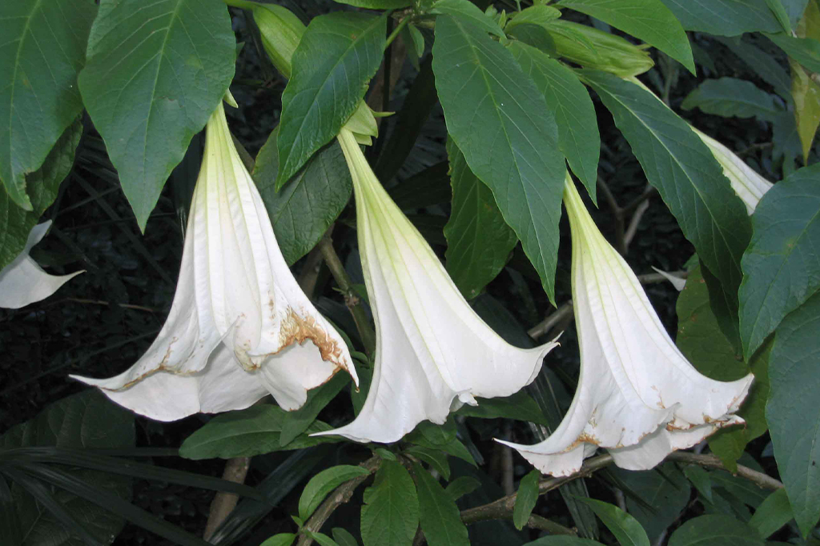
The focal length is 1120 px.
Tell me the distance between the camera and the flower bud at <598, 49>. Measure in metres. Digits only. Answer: 0.865
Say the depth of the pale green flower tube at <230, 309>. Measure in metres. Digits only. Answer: 0.719
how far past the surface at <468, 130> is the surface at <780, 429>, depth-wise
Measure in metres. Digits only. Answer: 0.128
